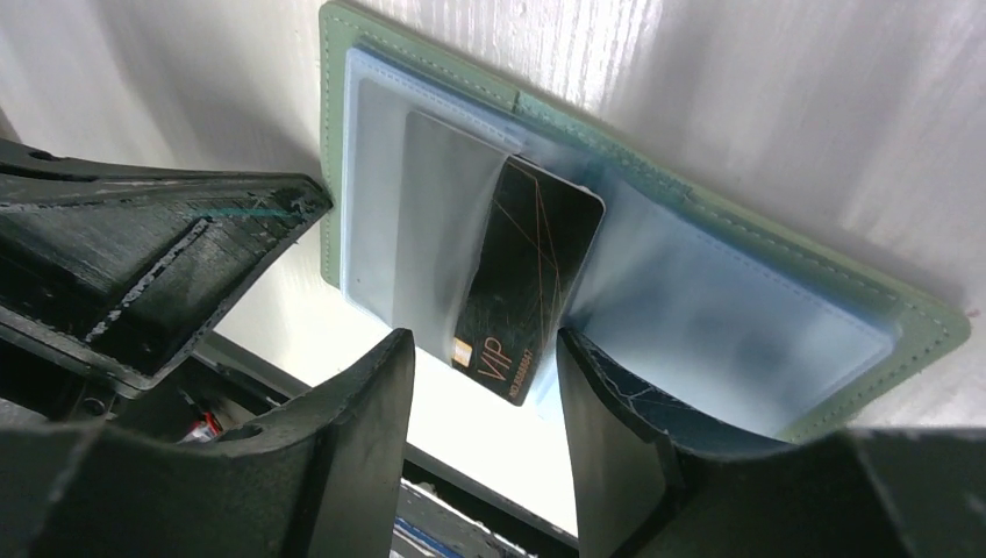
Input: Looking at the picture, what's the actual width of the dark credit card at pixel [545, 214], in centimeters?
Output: 2.7 centimeters
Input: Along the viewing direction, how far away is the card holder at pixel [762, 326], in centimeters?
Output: 11.4 centimeters
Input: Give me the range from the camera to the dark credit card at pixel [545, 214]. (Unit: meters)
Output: 0.123 meters
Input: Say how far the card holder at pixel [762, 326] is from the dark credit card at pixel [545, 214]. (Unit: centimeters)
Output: 5.6 centimeters
